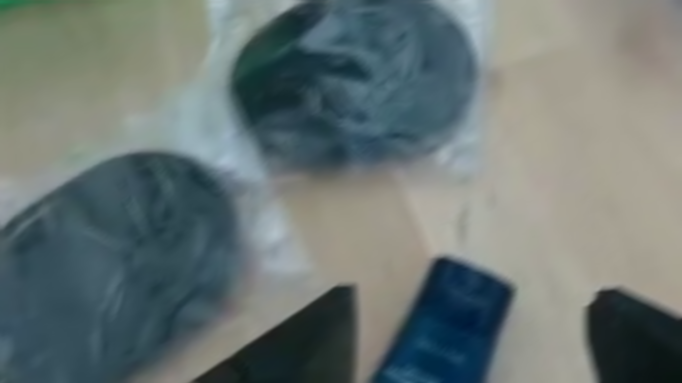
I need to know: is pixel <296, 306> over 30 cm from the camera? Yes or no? no
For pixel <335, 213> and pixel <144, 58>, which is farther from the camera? Of pixel <335, 213> and pixel <144, 58>, the more distant from the viewpoint is pixel <144, 58>.
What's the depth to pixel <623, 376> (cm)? Pixel <623, 376> appears at a camera distance of 8.5 cm.
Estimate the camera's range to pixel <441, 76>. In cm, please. The distance from the camera to pixel <441, 76> is 22.4 cm.
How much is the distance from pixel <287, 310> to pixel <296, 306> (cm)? The distance of pixel <287, 310> from pixel <296, 306> is about 0.3 cm.
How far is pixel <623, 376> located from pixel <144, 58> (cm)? The distance from pixel <623, 376> to pixel <144, 58> is 23.2 cm.
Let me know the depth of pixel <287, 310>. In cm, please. The distance from the camera to pixel <287, 310> is 20.2 cm.
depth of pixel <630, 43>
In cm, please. Pixel <630, 43> appears at a camera distance of 22.6 cm.
